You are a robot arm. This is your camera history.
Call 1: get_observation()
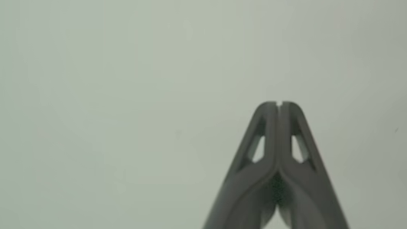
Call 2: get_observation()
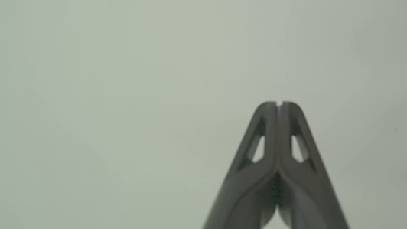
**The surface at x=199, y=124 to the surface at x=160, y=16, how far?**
209 mm

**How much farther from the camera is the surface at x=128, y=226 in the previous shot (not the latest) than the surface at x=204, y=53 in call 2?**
223 mm

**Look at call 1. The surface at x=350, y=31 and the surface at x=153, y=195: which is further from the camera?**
the surface at x=153, y=195

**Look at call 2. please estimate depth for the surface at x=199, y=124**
710 mm

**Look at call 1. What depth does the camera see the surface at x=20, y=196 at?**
844 mm

